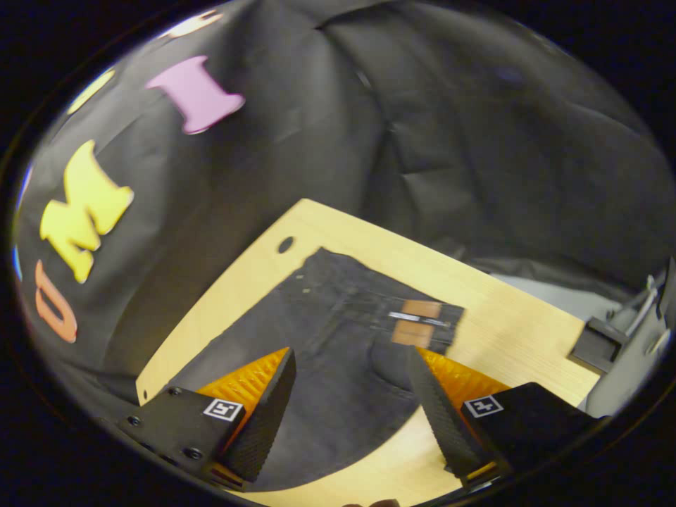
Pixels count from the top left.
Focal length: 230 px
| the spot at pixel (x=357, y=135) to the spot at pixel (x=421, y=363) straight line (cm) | 74.6 |
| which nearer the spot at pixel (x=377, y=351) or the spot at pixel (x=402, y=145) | spot at pixel (x=377, y=351) |
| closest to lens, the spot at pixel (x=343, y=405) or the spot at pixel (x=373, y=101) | spot at pixel (x=343, y=405) |
